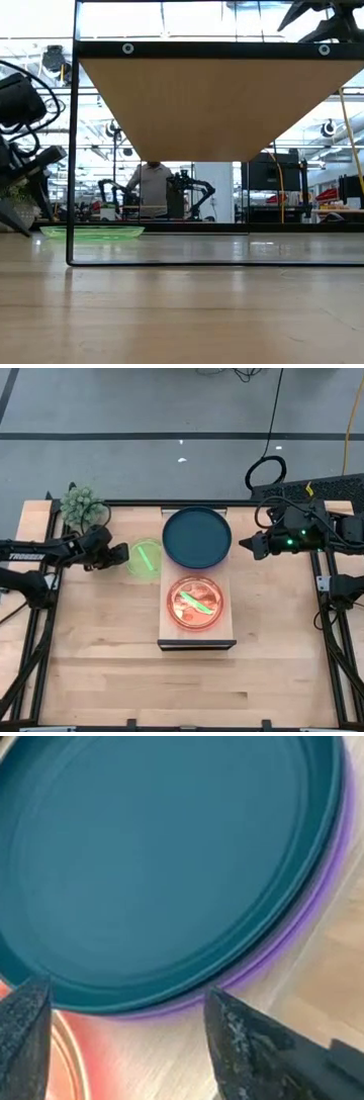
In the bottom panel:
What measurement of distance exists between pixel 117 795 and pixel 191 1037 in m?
0.125

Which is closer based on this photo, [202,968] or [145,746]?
[202,968]

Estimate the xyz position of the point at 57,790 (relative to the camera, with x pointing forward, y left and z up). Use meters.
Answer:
(0.276, 0.069, 0.071)

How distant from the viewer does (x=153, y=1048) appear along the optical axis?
24.6 cm

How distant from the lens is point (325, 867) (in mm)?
204

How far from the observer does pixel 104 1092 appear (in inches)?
9.83

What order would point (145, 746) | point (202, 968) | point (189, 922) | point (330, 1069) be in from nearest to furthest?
point (330, 1069) < point (202, 968) < point (189, 922) < point (145, 746)

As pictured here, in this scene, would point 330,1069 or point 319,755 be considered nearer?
point 330,1069

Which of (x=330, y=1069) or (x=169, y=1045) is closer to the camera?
(x=330, y=1069)

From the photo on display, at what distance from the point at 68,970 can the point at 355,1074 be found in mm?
184

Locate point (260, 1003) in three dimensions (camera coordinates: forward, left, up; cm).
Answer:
(23.2, -3.2, -3.6)

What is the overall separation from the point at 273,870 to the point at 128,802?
8.5cm

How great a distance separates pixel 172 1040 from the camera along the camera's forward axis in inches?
9.59

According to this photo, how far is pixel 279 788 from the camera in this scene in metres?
0.223

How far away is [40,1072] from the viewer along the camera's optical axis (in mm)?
87

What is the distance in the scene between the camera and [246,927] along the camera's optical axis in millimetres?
200

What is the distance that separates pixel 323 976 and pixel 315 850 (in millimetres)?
194

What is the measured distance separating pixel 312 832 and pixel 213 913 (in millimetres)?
49

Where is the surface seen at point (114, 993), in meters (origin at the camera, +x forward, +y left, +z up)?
(0.220, 0.029, -0.032)

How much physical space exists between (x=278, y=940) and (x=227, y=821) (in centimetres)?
5.8

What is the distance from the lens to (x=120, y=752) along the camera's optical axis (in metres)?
0.268

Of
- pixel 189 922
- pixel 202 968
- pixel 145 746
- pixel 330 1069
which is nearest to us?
pixel 330 1069

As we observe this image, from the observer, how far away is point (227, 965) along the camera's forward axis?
196mm
